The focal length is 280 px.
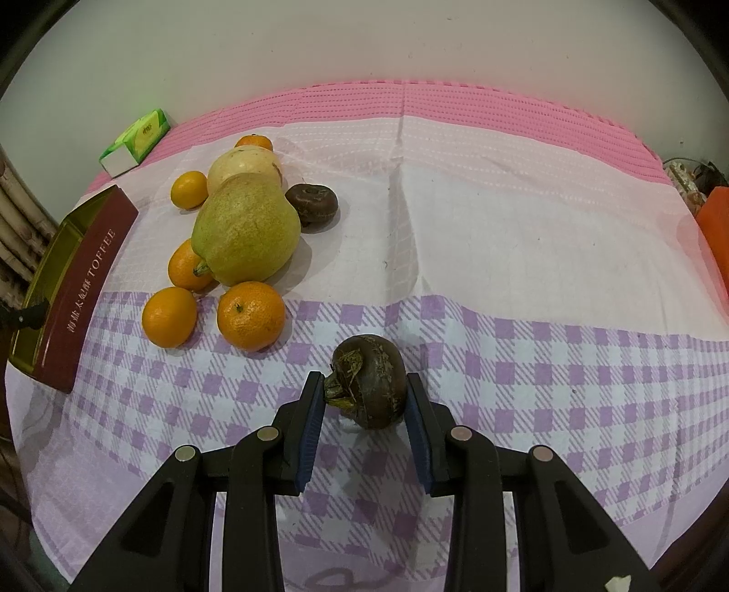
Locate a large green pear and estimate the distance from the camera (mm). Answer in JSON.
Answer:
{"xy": [246, 235], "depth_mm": 124}

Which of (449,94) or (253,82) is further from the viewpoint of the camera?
(253,82)

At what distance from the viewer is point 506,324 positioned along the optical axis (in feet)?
0.473

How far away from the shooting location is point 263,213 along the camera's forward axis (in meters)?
0.124

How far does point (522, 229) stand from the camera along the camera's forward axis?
0.174 metres

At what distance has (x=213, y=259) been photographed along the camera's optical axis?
5.01 inches

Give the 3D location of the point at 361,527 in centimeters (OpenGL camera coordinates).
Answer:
(-0.1, -10.3, -10.4)

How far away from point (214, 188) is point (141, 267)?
106mm

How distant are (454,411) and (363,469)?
0.051 m

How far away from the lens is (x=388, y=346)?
108 millimetres

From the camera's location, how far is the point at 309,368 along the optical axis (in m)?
0.144

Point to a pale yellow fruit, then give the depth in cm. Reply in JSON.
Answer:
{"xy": [244, 165], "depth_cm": 17.2}

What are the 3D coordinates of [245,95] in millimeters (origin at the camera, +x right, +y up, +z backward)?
(-201, 366, -343)

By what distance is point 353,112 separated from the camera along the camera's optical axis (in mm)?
277

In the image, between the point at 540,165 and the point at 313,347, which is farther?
the point at 540,165

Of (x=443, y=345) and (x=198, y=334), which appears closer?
(x=443, y=345)

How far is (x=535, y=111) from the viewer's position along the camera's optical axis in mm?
266

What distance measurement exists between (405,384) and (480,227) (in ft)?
0.422

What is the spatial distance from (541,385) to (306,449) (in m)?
0.124
